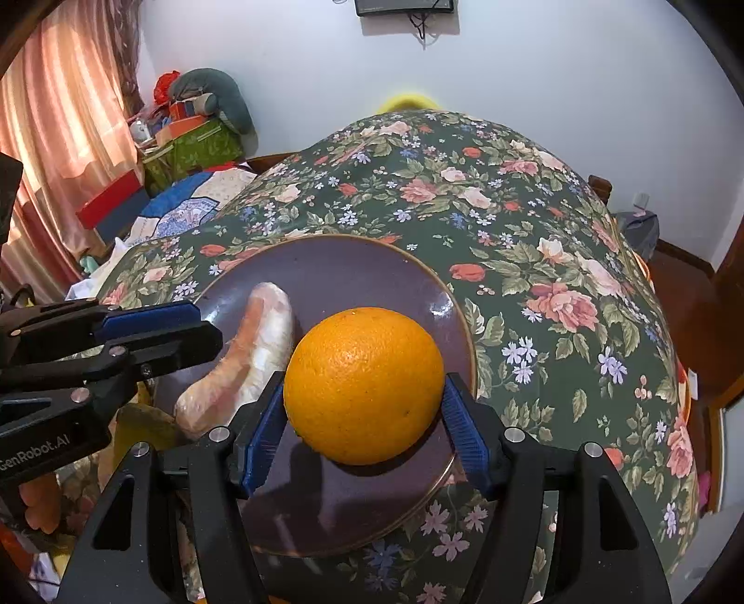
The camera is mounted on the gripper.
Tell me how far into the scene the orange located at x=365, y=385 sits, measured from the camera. approx. 9 centimetres
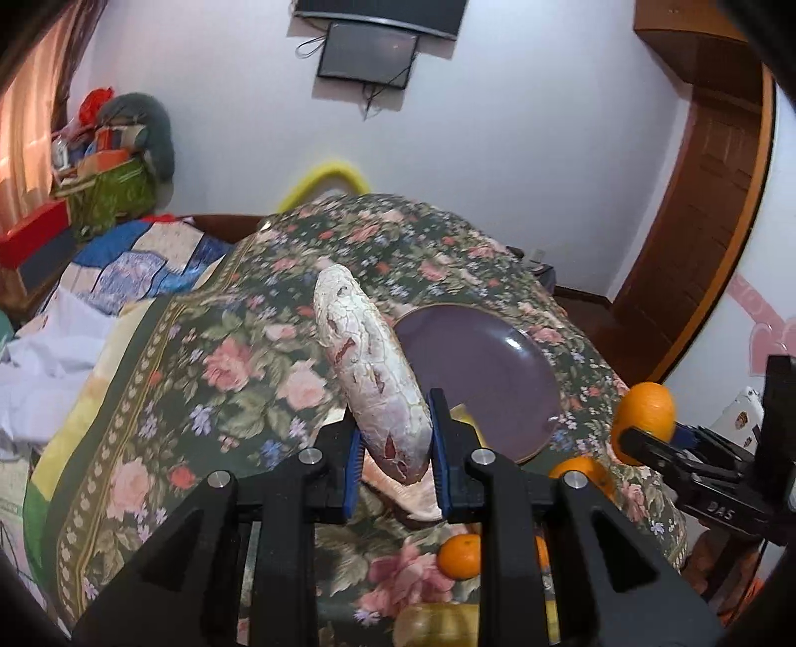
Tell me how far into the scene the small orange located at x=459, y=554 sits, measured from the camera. approx. 14 centimetres
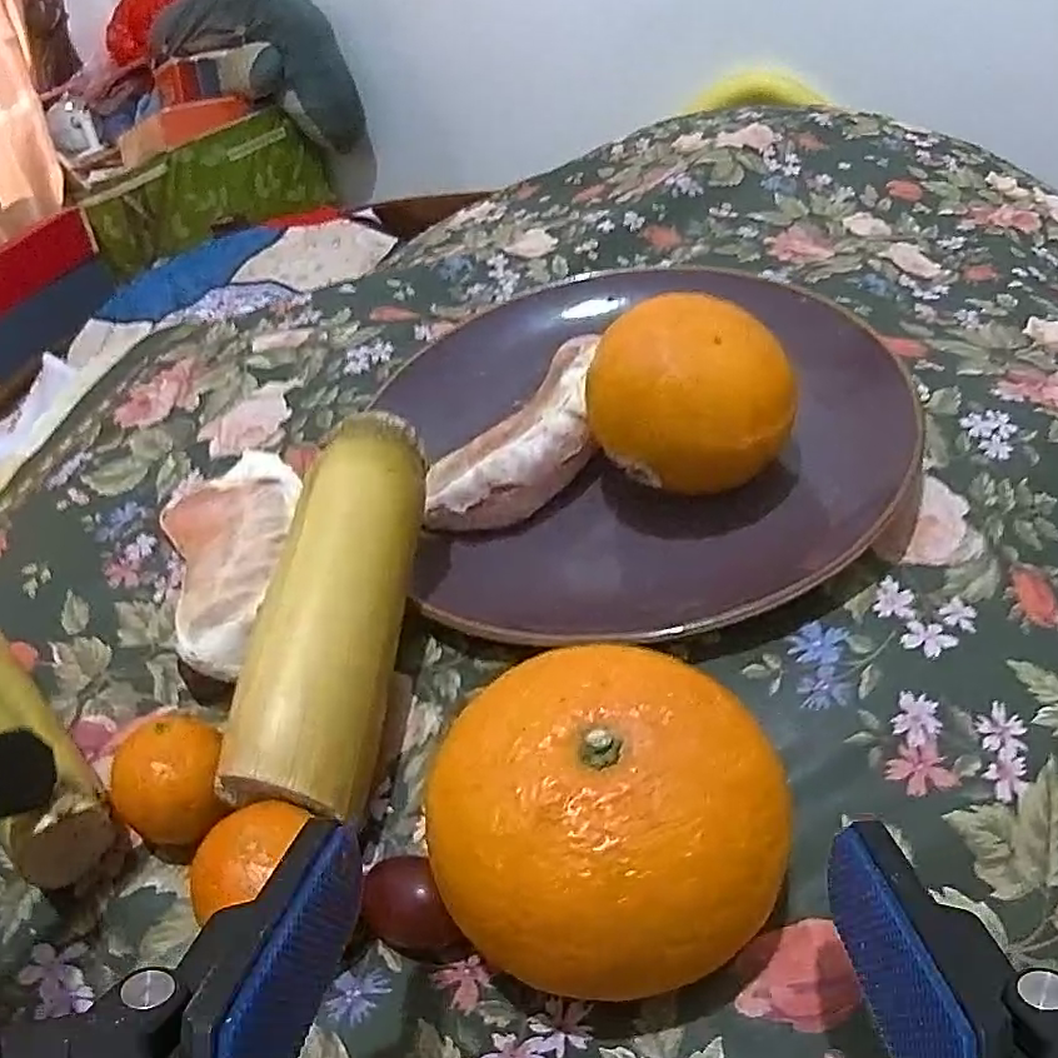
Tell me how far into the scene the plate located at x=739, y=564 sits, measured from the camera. approx. 21 centimetres
